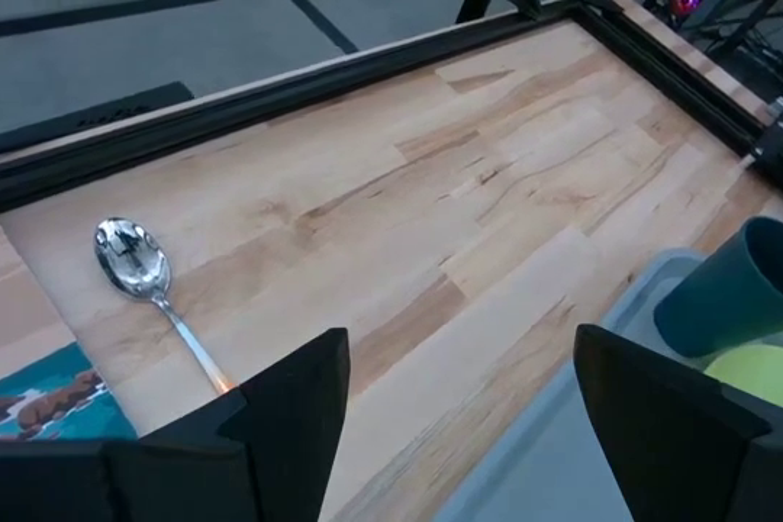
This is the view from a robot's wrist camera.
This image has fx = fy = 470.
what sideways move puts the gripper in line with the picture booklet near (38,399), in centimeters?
20.8 to the left
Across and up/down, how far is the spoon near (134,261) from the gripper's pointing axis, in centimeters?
18.0 to the left and 3.7 down
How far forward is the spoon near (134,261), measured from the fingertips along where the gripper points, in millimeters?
164
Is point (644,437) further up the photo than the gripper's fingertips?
no
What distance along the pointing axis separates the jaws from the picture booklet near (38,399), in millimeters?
105
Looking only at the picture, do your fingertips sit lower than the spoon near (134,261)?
yes
